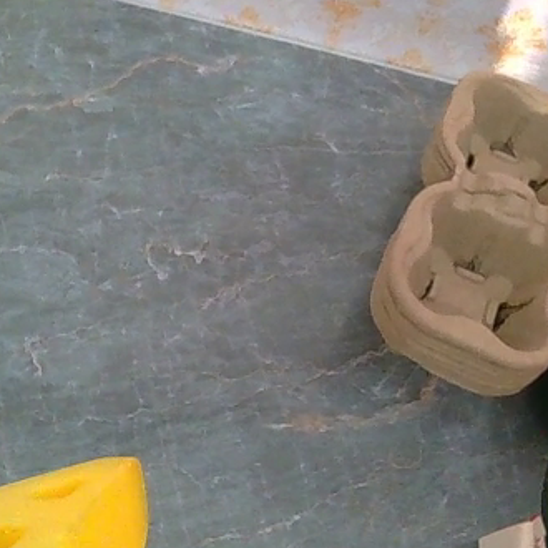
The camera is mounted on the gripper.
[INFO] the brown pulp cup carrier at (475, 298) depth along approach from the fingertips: 10.7 inches.
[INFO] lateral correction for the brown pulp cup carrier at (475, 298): Right.
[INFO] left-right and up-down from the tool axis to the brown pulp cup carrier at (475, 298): 3.2 inches right, 5.0 inches down.
